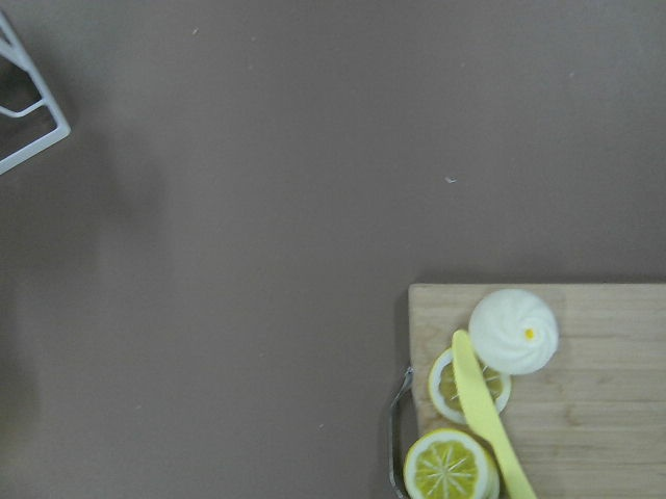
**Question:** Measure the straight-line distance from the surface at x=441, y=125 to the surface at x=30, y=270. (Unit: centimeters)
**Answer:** Around 34.0 cm

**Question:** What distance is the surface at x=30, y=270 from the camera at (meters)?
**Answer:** Around 0.374 m

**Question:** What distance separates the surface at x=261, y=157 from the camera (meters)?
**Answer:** Around 0.379 m

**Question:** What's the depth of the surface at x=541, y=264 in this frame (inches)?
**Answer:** Around 14.7 in

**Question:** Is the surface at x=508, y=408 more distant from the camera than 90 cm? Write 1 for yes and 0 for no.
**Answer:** 0

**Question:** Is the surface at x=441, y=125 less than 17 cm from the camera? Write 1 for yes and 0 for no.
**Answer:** 0

